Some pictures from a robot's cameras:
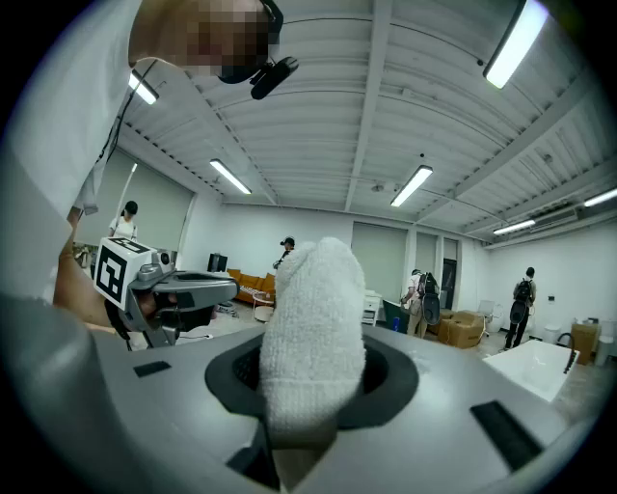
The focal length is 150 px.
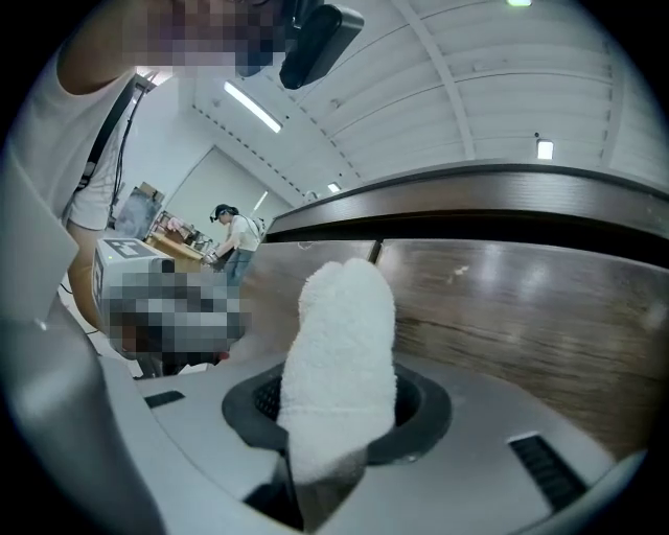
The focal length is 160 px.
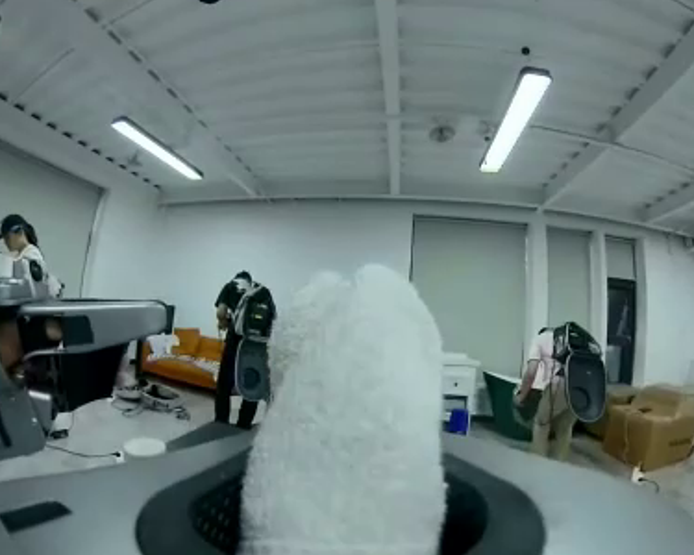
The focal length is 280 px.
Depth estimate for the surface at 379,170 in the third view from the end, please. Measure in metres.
2.20

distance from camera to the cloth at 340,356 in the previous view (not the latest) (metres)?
0.07

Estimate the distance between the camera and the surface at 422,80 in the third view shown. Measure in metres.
1.87

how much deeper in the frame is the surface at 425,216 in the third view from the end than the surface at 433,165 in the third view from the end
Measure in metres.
1.27

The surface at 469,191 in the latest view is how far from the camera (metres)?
3.36

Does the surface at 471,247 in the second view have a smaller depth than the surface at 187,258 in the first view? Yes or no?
Yes.

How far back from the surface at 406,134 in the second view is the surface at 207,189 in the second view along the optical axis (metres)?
1.23

